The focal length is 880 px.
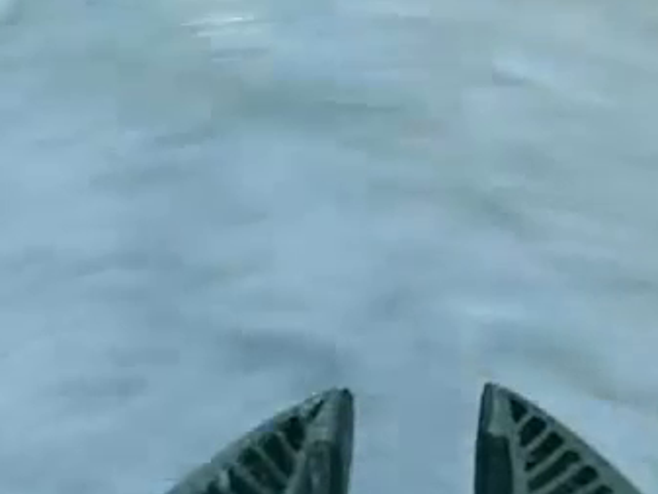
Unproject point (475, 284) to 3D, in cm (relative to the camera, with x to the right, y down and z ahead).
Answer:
(3.2, 0.8, 19.3)

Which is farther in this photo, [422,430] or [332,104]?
[332,104]

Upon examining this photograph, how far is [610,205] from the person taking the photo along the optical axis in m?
0.20

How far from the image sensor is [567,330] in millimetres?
186

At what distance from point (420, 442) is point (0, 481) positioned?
81 millimetres

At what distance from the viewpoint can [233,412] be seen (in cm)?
18.1

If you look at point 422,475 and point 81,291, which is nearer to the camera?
point 422,475

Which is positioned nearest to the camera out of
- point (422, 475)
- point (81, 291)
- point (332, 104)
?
point (422, 475)

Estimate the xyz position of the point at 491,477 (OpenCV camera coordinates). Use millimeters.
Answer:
(23, 33, 126)

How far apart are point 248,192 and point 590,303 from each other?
0.08 metres

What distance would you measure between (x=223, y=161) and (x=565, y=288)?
0.09 metres

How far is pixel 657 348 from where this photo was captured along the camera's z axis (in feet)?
0.60

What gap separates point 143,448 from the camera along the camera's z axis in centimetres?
17.8

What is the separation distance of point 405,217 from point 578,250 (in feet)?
0.13

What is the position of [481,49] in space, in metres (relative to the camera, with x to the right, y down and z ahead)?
(0.040, -0.052, 0.227)

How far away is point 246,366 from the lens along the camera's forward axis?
7.31 inches

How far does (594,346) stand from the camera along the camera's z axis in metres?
0.18

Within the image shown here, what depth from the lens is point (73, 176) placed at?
0.695 ft

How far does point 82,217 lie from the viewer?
20.6cm

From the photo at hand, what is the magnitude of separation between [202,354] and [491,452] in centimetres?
8.0

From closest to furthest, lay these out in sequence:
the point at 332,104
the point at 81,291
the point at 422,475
the point at 422,475 < the point at 81,291 < the point at 332,104

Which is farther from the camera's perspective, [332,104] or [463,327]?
[332,104]
